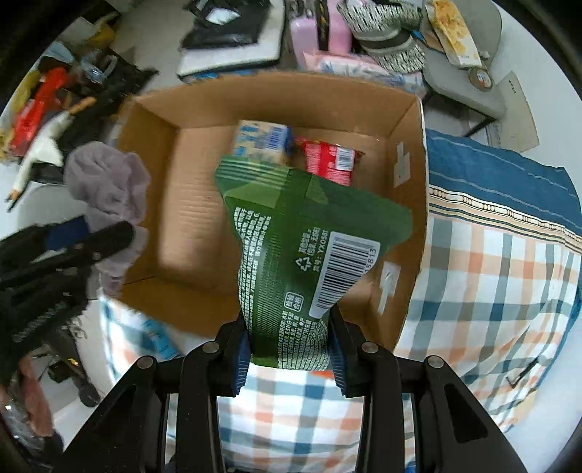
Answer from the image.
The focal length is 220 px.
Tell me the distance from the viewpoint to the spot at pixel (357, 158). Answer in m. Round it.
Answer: 0.26 metres
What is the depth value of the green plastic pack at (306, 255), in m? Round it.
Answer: 0.08 metres
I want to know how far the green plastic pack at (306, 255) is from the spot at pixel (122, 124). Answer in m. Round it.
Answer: 0.28 metres
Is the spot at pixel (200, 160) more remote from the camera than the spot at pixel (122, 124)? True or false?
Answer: true
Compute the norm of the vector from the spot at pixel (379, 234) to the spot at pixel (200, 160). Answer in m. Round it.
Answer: 0.29 metres
